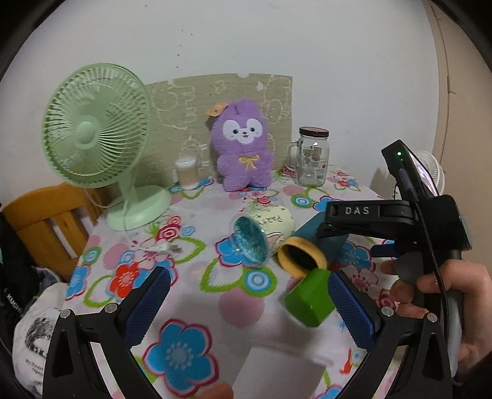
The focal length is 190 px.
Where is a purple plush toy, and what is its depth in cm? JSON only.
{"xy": [240, 130], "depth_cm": 39.4}
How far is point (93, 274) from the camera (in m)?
0.231
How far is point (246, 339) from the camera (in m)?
0.171
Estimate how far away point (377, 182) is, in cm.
73.2
